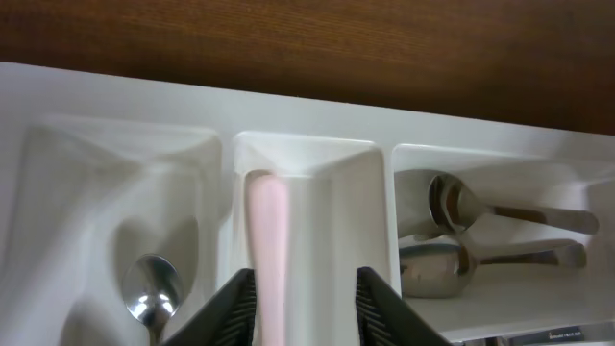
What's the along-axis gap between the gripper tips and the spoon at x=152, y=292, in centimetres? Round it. 4 cm forward.
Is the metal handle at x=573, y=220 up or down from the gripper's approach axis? It's down in the gripper's frame.
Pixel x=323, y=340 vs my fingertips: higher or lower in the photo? In the photo, pixel x=323, y=340 appears lower than the fingertips.
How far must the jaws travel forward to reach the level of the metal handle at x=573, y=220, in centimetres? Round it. Approximately 14 cm.
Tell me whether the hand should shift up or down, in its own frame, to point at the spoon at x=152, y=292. It's down.
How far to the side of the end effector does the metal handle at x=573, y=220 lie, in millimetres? Estimate: 220 mm to the right.
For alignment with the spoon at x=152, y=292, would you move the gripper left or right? I'm going with left.
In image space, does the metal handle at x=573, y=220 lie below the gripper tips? No.
